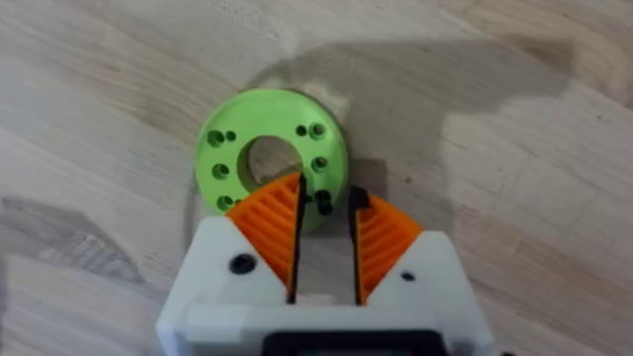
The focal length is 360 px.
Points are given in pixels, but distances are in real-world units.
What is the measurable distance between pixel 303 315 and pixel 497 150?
167 millimetres

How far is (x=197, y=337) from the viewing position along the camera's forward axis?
9.5cm

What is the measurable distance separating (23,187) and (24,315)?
98 mm

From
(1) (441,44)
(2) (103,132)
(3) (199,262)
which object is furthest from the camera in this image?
(2) (103,132)

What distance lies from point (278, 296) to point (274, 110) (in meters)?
0.120

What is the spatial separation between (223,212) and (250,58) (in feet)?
0.299

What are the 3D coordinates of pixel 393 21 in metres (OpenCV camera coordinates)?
(0.040, -0.084, 0.201)

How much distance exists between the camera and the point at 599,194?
8.50 inches

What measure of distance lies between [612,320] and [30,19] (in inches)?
15.98

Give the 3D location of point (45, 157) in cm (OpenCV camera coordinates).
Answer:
(-17.6, -0.9, 23.2)

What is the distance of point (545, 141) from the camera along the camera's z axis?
211 millimetres

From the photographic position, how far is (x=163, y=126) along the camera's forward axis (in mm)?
222

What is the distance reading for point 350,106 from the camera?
21.3cm

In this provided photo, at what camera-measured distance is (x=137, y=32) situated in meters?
0.211

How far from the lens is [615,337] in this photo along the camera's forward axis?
236mm

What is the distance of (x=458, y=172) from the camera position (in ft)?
0.716

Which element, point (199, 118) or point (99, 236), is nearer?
point (199, 118)

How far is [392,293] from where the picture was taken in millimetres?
115

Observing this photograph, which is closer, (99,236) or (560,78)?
(560,78)

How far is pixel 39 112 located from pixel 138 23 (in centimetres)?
8.7

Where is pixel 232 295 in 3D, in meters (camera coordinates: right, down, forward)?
(-0.026, 0.037, 0.108)

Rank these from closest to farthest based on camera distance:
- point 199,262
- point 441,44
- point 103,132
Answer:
1. point 199,262
2. point 441,44
3. point 103,132

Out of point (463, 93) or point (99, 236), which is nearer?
point (463, 93)
